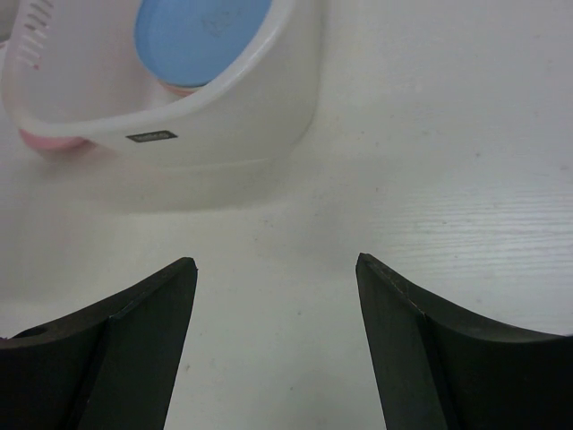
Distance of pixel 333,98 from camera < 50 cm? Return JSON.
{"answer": true}
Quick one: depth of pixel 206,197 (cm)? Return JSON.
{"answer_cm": 38.4}
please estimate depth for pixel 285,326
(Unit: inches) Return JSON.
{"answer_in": 12.5}
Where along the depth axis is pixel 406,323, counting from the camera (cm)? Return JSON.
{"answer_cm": 8.6}
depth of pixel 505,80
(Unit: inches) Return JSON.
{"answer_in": 11.9}
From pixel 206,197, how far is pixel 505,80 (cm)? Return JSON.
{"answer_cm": 30.3}
